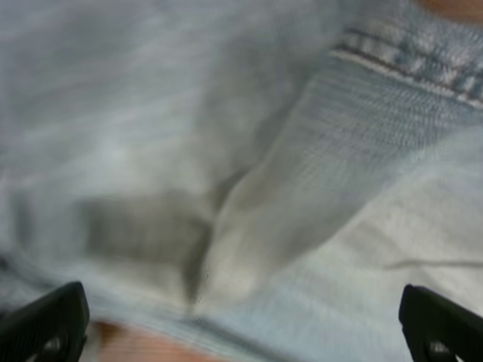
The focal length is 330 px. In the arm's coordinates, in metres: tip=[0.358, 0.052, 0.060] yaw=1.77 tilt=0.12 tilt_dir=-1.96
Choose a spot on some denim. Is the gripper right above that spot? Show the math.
Denim: at (250, 161)
Where the gripper would land: (265, 197)
Error right in the image ≈ -0.007 m
Error up in the image ≈ 0.019 m
Image right, in the arm's axes = (cos(yaw), sin(yaw)) = (cos(1.77), sin(1.77)) = (-0.198, 0.980)
Image up, in the arm's axes = (-sin(yaw), cos(yaw)) = (-0.980, -0.198)
Move = error right × image right + error up × image up = -0.007 × (-0.198, 0.980) + 0.019 × (-0.980, -0.198) = (-0.017, -0.011) m
New position = tip + move = (0.358, 0.052) + (-0.017, -0.011) = (0.341, 0.041) m
Distance to move = √((-0.017)² + (-0.011)²) = 0.02025 m
Lined up (within 0.02 m)? 0.02025 ≥ 0.02, so no
